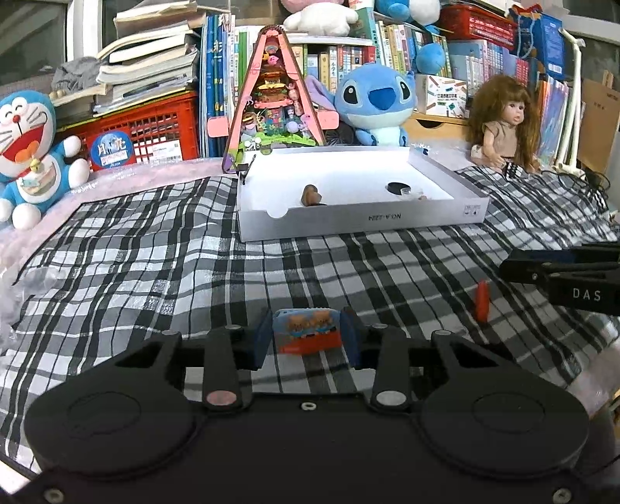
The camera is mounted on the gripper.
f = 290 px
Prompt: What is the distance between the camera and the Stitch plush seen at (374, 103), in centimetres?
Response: It's 42.9 centimetres away.

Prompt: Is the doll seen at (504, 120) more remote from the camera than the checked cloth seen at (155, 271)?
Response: yep

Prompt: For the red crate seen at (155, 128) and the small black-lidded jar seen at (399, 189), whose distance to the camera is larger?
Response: My answer is the red crate.

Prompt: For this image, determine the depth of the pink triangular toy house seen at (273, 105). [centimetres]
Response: The camera is 42.6 centimetres from the pink triangular toy house seen at (273, 105).

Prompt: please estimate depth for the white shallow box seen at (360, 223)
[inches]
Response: About 11.3 inches from the camera.

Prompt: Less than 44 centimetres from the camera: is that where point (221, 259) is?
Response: yep

